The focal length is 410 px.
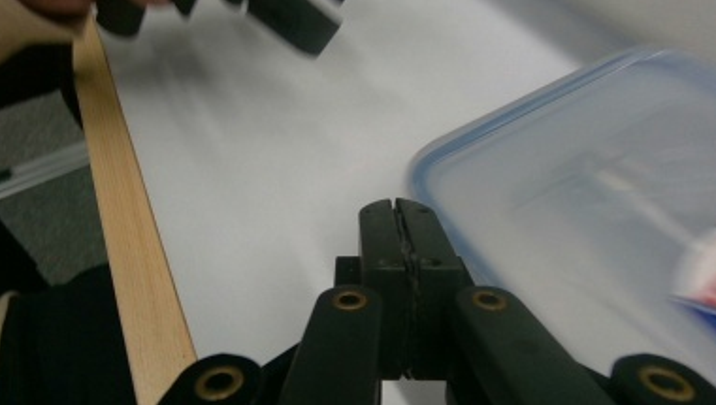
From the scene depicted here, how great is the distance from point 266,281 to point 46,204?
110.0 cm

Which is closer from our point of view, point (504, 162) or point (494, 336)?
point (494, 336)

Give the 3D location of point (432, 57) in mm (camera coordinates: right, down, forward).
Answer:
(48, -93, 264)

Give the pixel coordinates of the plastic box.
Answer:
(603, 200)

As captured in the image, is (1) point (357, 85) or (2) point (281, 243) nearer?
(2) point (281, 243)

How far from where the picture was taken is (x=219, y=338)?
168 mm

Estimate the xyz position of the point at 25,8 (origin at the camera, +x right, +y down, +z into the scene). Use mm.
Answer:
(-182, -106, 226)

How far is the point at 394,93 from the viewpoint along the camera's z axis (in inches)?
9.70

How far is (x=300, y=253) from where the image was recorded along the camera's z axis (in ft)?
0.62

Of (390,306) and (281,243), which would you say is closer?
(390,306)

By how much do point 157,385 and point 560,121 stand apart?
0.24 meters

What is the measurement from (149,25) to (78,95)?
0.07 m

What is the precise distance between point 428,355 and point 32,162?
1333 mm

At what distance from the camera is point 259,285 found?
18.1 centimetres

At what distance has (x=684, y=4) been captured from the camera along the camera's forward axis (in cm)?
25.7

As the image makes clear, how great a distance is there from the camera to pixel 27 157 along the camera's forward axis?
1089 millimetres

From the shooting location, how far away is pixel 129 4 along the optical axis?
0.24 m

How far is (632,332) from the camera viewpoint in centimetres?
16.4
